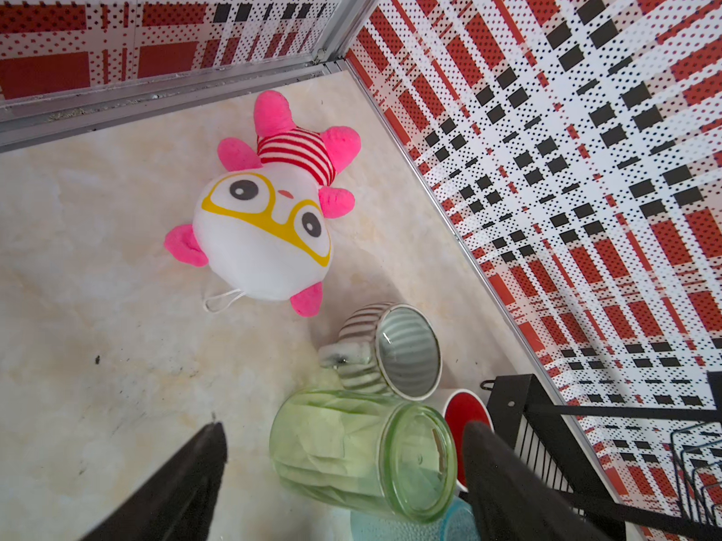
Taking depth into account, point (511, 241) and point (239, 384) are fifty-one centimetres apart.
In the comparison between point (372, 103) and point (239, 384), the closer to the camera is point (239, 384).
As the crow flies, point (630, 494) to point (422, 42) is ninety-six centimetres.
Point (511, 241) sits fifty-seven centimetres from the camera.
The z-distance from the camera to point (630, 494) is seventy-one centimetres.
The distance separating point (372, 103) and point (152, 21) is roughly thirty-five centimetres.
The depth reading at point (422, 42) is forty-six centimetres.
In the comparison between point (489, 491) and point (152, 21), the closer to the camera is point (489, 491).
